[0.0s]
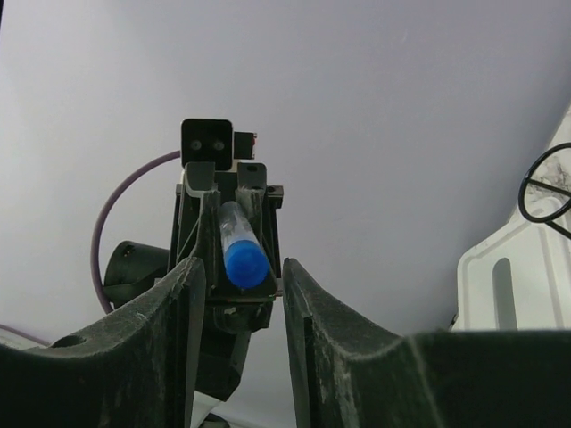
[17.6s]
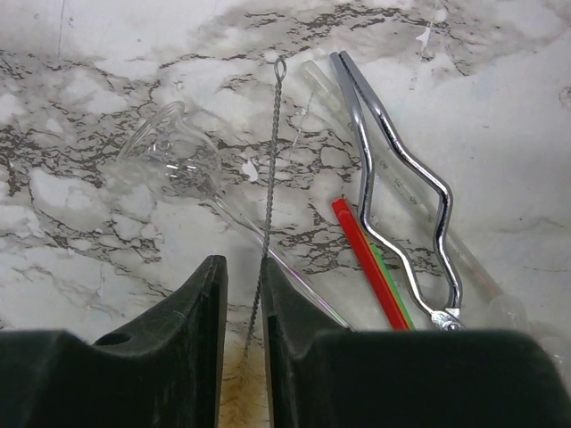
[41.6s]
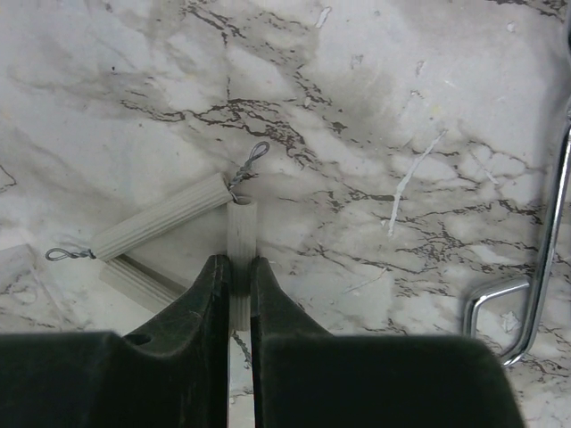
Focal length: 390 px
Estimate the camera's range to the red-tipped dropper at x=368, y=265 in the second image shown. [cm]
16.4 cm

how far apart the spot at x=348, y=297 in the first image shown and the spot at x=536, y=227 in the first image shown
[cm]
31.7 cm

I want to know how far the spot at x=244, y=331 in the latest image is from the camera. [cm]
7.8 cm

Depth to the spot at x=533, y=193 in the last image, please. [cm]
14.9 cm

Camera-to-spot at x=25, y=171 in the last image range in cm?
13.0 cm

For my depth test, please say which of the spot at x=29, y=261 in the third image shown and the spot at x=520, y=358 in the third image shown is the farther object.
The spot at x=520, y=358 in the third image shown

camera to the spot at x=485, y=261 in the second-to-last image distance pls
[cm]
16.7 cm

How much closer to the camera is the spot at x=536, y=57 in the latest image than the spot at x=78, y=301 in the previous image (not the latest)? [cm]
4.5 cm

